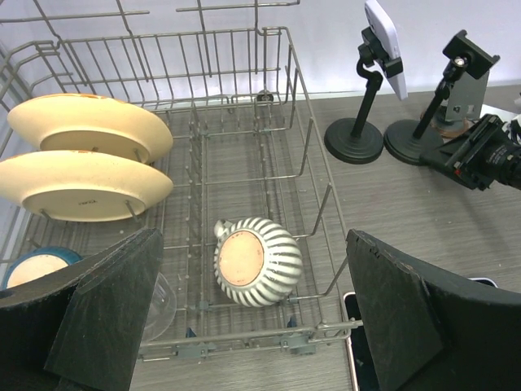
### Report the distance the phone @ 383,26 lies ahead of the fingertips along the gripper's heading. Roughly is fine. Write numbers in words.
Thirty-three centimetres

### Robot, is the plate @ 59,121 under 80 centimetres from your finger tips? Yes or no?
Yes

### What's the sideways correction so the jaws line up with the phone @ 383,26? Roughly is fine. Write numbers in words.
Sixteen centimetres to the right

